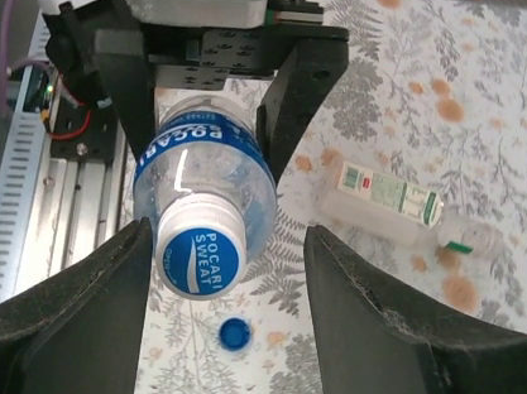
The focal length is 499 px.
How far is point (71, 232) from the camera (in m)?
0.52
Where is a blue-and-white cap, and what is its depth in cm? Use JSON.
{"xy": [201, 257], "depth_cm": 15.8}
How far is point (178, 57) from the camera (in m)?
0.25
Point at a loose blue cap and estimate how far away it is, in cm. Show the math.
Position in the image: (234, 335)
Edges: (234, 317), (234, 350)
Apparent span = 350 - 317 = 33 px
Physical span ≈ 3.1 cm
Distance from the camera = focal length · physical span / apparent span = 499 · 3.1 / 33 = 46.9 cm
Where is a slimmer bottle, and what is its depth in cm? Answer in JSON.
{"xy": [395, 201], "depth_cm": 52.9}
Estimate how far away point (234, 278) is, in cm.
16.2
